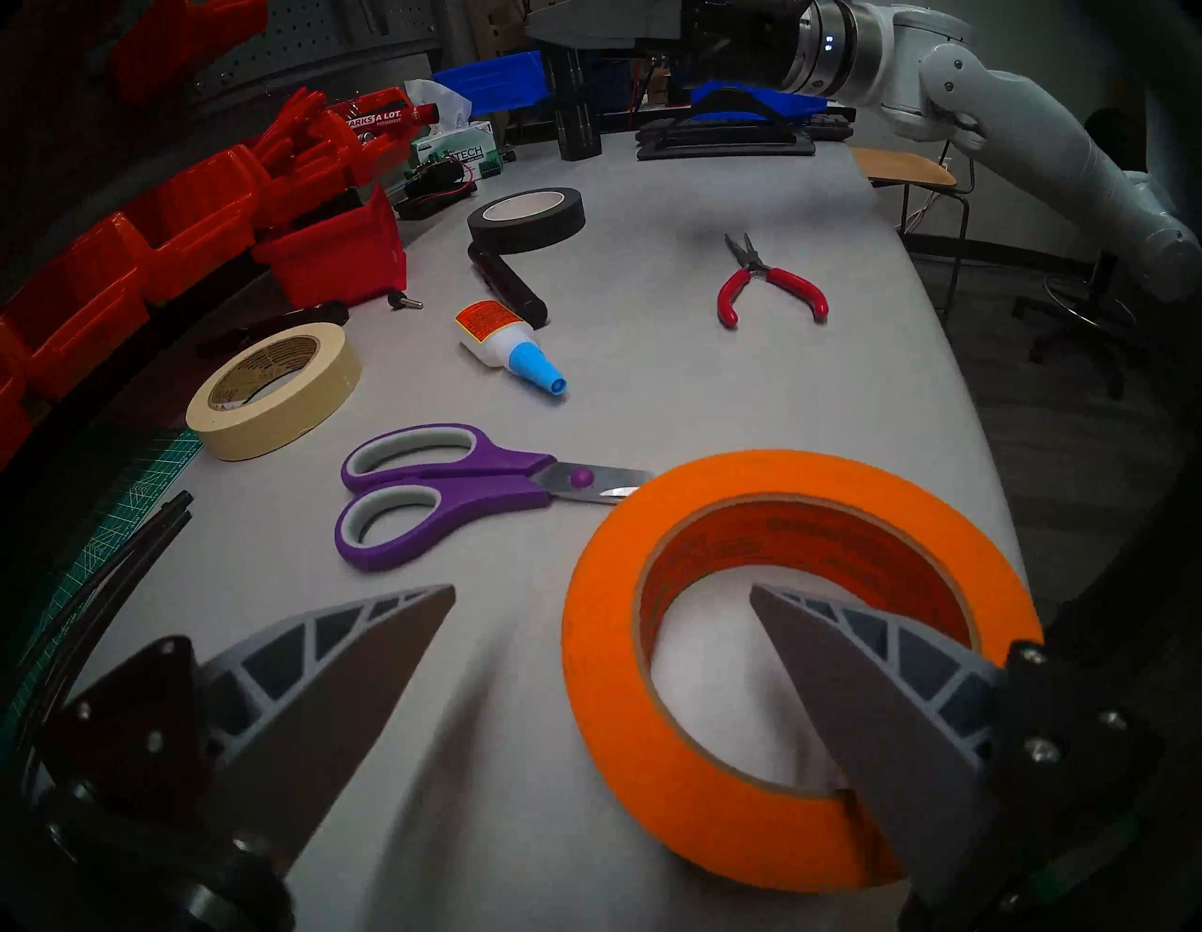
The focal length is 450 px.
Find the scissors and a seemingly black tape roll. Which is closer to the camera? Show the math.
Scissors: pixel (494, 480), depth ≈ 19.0 cm
Seemingly black tape roll: pixel (540, 218), depth ≈ 38.2 cm
Compare the depths: 19.0 < 38.2
Closer to the camera: scissors
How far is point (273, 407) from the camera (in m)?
0.236
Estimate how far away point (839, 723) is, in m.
0.076
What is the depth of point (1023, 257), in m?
1.903
